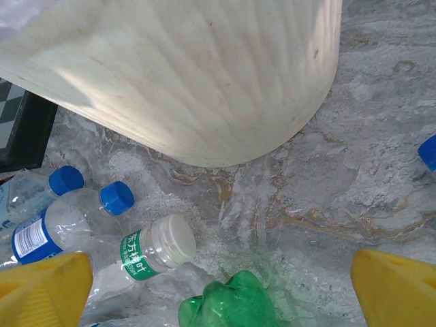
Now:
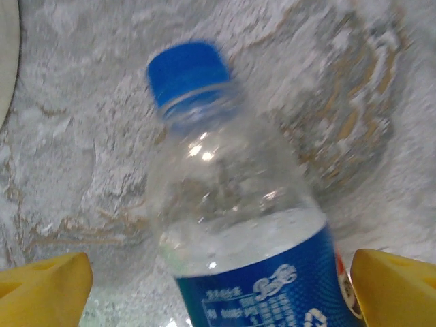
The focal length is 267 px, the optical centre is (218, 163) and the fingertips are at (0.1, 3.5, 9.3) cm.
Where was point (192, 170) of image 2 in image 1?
out of view
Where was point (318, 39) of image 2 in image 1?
out of view
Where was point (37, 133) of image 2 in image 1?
[314, 149]
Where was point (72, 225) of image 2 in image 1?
[317, 215]
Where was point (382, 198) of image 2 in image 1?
out of view
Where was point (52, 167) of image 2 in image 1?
[317, 172]
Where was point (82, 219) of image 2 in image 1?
[328, 214]
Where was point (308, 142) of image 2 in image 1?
out of view
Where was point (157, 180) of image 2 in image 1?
[407, 205]
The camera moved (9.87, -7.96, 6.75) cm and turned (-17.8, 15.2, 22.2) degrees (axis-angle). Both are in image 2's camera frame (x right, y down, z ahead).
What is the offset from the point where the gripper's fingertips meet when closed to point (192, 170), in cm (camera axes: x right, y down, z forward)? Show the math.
Match in image 1: out of view, so can't triangulate
Estimated depth ≈ 12.6 cm
Right of the camera = (x − centre x) × depth ÷ focal length = (192 − 218) × 12.6 ÷ 267 = -1.2 cm
Down from the camera = (y − centre y) × depth ÷ focal length = (170 − 163) × 12.6 ÷ 267 = 0.3 cm
Offset = (right, down, depth) − fingertips = (-1.2, 0.3, 12.6) − (0.1, 3.5, 9.3) = (-1.3, -3.2, 3.3) cm
Would closing now pinch that exact spot? no
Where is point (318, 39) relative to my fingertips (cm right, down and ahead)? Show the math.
Match in image 1: out of view, so can't triangulate
Estimated depth ≈ 11.1 cm
Right of the camera = (x − centre x) × depth ÷ focal length = (318 − 218) × 11.1 ÷ 267 = 4.2 cm
Down from the camera = (y − centre y) × depth ÷ focal length = (39 − 163) × 11.1 ÷ 267 = -5.2 cm
Offset = (right, down, depth) − fingertips = (4.2, -5.2, 11.1) − (0.1, 3.5, 9.3) = (4.1, -8.7, 1.8) cm
Would closing now pinch that exact spot? no
